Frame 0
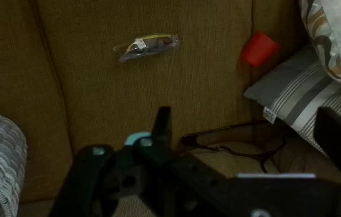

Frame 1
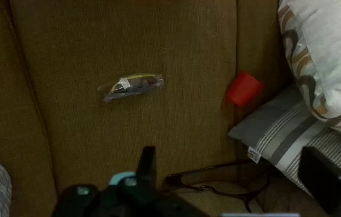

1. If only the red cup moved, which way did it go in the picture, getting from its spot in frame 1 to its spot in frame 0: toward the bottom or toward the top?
toward the top
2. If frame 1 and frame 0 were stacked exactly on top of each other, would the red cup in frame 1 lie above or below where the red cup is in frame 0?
below
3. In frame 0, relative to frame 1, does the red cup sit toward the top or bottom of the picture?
top
